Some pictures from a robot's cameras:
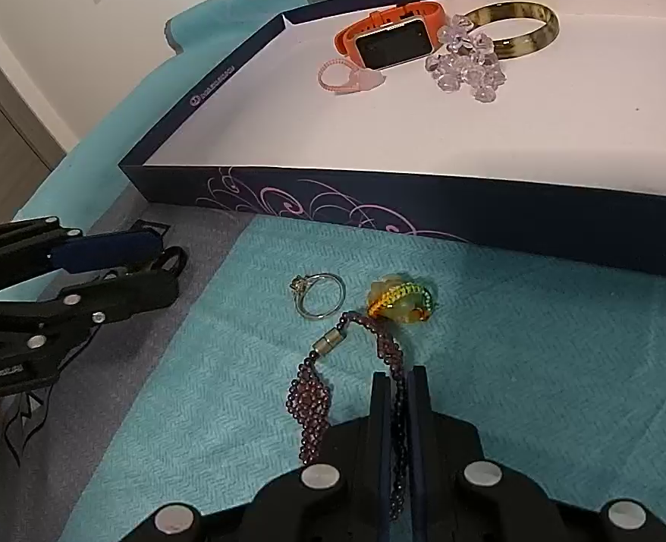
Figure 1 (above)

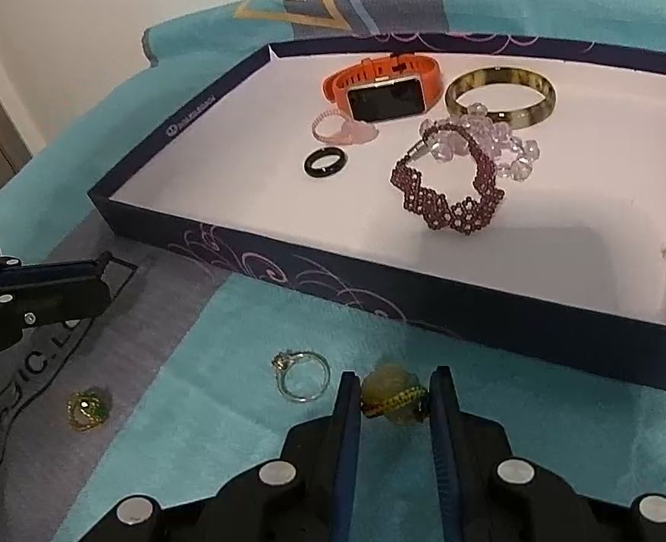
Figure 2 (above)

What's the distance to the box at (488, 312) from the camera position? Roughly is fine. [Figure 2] 13 cm.
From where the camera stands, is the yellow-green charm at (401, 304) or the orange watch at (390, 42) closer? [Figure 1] The yellow-green charm.
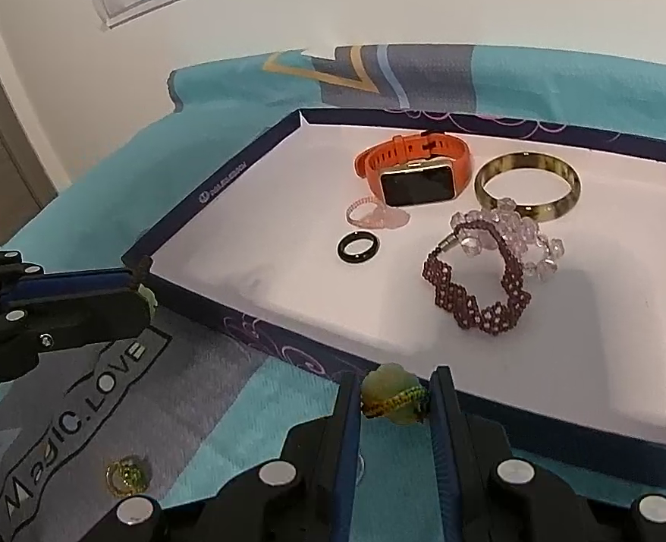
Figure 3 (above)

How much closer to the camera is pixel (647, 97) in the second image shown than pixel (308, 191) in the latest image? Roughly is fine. 11 cm.
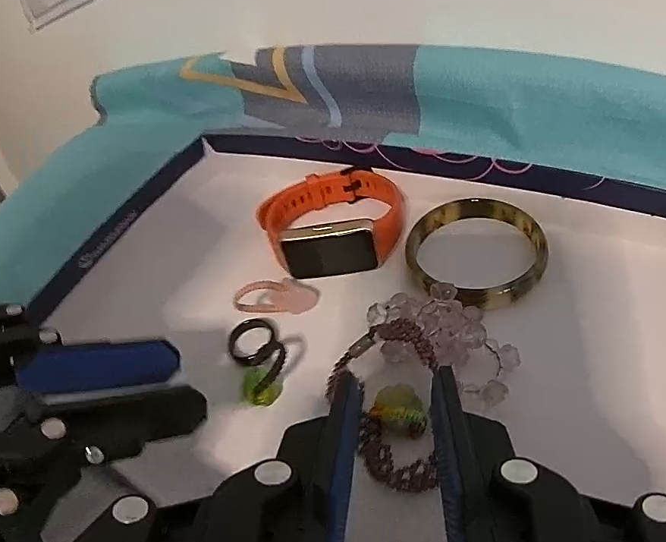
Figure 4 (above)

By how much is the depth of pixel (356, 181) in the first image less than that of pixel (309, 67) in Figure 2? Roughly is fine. 17 cm.
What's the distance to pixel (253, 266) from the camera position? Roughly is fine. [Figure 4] 23 cm.
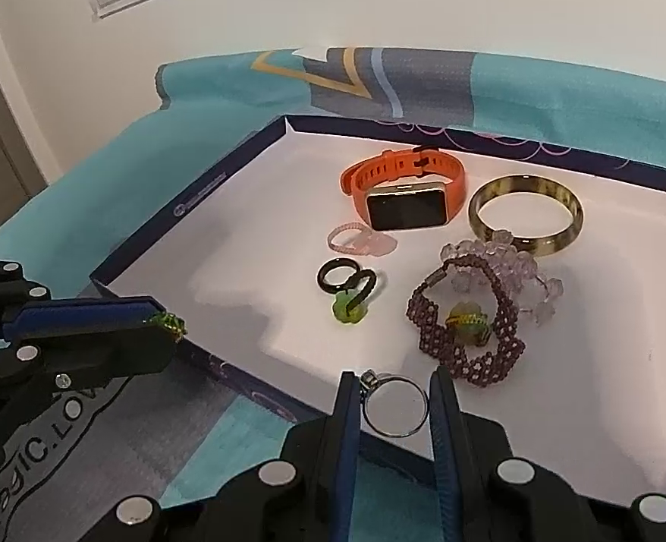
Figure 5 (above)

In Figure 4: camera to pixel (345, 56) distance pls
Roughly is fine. 30 cm.
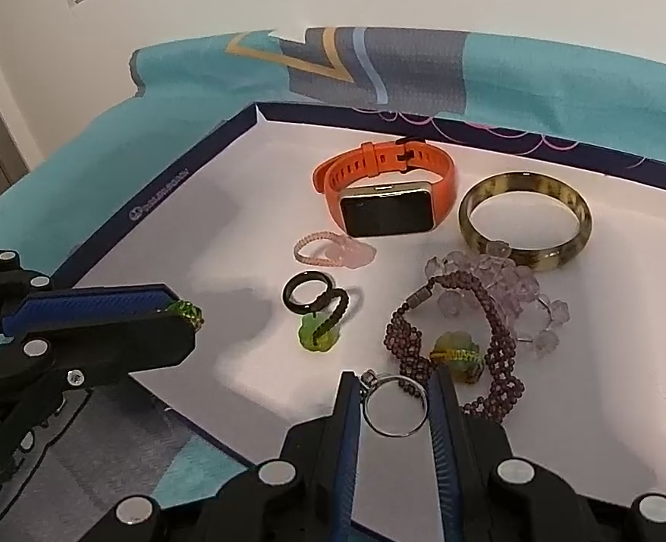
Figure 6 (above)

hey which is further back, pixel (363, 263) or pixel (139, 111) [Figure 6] Pixel (139, 111).
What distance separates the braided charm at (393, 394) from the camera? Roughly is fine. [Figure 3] 12 cm.
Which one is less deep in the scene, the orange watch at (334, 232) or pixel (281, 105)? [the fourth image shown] The orange watch at (334, 232).
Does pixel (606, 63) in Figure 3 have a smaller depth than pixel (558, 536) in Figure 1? No.
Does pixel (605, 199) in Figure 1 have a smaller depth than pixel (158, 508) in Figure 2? No.
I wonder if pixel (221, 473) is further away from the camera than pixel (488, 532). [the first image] Yes.
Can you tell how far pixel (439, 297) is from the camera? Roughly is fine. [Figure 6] 18 cm.
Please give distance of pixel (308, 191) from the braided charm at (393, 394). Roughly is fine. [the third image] 21 cm.
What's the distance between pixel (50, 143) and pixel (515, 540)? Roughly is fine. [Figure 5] 149 cm.
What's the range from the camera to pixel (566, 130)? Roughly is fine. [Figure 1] 16 cm.
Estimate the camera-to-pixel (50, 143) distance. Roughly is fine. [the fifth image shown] 118 cm.
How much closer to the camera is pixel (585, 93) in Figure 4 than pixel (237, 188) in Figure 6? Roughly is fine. 6 cm.
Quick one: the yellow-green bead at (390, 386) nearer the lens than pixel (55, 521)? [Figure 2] Yes.
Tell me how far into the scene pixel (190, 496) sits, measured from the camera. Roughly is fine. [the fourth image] 15 cm.
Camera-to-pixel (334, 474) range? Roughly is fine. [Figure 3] 8 cm.
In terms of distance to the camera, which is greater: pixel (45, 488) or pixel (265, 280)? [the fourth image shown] Pixel (265, 280).
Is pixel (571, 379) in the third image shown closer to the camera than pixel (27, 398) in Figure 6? No.
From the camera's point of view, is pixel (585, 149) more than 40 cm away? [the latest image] No.
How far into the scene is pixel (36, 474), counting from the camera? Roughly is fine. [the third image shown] 20 cm.
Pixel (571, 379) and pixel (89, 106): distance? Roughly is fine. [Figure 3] 104 cm.
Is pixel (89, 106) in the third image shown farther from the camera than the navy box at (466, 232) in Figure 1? Yes.
